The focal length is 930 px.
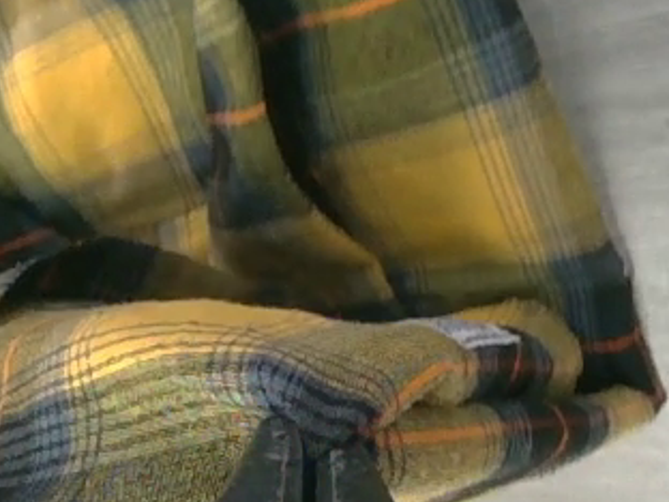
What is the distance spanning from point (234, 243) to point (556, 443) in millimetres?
127

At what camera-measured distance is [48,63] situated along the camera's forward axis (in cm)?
32.9

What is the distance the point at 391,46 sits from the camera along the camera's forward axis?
29.2 cm

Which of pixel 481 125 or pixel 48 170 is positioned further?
pixel 48 170

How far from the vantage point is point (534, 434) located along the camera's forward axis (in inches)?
9.11

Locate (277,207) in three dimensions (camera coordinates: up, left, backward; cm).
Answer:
(1.4, 1.9, -30.6)

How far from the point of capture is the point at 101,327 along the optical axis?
0.579ft

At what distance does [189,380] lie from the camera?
0.510 ft

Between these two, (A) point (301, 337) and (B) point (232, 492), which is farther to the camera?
(A) point (301, 337)

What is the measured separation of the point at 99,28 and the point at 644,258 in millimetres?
199

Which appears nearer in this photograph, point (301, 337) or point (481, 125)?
point (301, 337)

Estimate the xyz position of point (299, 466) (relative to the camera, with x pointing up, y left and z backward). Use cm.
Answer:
(-2.8, 0.5, -11.9)

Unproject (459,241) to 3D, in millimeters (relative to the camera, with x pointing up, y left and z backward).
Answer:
(3, -41, -307)

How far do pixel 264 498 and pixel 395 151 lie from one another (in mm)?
209

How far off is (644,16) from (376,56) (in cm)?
8.2

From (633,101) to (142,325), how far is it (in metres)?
0.188

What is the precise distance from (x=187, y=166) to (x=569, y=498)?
7.29 inches

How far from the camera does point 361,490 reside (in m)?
0.108

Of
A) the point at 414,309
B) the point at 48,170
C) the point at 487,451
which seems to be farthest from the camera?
the point at 48,170

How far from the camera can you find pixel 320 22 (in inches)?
11.60

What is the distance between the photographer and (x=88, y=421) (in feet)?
0.557

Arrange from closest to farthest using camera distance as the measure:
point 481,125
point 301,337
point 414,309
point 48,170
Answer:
point 301,337 → point 481,125 → point 414,309 → point 48,170

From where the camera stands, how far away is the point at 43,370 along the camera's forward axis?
7.10 inches
